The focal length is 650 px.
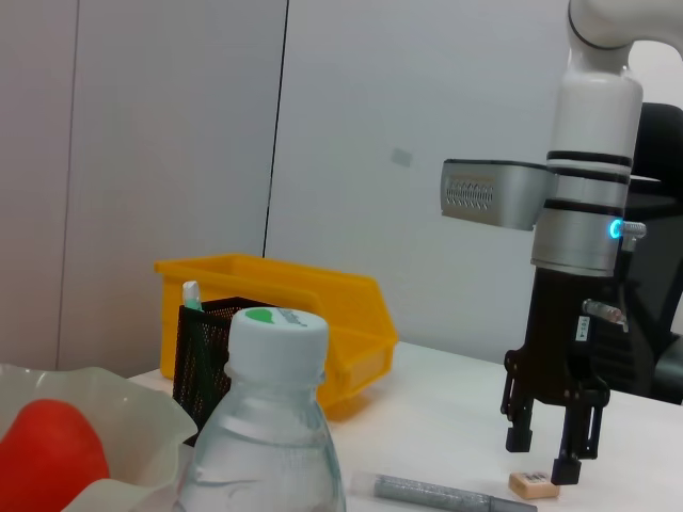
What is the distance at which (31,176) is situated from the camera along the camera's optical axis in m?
0.576

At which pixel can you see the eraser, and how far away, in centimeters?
[534,486], 48.5 centimeters

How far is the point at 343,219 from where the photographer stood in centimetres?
95.0

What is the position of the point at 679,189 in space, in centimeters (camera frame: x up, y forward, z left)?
(16.9, 160.9, -84.5)

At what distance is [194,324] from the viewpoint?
0.500 meters

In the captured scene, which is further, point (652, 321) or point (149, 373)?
point (652, 321)

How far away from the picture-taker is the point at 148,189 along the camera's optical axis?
2.352 ft

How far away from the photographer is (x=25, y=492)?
354mm

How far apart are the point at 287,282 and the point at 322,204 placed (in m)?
0.262

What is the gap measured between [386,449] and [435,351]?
34.5 cm

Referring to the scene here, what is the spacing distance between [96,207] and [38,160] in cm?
8.1

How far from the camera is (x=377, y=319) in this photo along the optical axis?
0.684 m

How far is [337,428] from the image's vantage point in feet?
1.908

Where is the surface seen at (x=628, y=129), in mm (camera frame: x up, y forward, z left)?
(83, 421, -188)

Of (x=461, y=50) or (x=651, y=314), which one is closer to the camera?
(x=461, y=50)

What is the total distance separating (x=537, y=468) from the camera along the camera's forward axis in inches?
21.40

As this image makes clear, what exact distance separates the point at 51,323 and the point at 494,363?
536 millimetres
